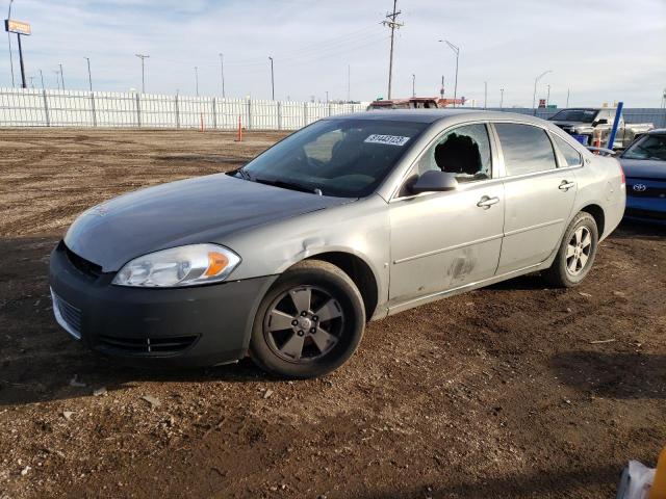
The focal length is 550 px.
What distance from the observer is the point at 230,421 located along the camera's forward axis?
2.94 metres

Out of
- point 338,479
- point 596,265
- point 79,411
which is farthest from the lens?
point 596,265

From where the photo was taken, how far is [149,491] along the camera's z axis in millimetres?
2398

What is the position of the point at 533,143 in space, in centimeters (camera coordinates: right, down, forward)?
(171, -90, 472)

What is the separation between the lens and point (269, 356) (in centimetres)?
321

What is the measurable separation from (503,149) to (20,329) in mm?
3869

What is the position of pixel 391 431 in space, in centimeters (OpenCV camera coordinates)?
(31, 96, 290)

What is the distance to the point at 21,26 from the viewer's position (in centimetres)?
4931

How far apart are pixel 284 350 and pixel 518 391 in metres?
1.45

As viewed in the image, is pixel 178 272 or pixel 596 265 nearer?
pixel 178 272

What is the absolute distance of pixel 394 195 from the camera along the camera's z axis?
362 centimetres

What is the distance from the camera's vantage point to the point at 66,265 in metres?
3.29

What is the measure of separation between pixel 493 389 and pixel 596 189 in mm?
2685

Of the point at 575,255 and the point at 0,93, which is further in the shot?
the point at 0,93

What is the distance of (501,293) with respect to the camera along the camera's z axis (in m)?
5.07

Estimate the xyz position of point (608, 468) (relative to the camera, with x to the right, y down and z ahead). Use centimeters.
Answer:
(133, 106, 267)

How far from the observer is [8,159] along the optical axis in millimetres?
14984

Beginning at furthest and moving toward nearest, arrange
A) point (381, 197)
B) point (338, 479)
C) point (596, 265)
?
point (596, 265) > point (381, 197) > point (338, 479)

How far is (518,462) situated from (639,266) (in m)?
4.34

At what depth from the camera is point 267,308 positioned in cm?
314

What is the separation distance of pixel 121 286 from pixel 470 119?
113 inches

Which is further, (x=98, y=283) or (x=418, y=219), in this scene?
(x=418, y=219)

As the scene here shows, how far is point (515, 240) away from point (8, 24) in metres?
56.2
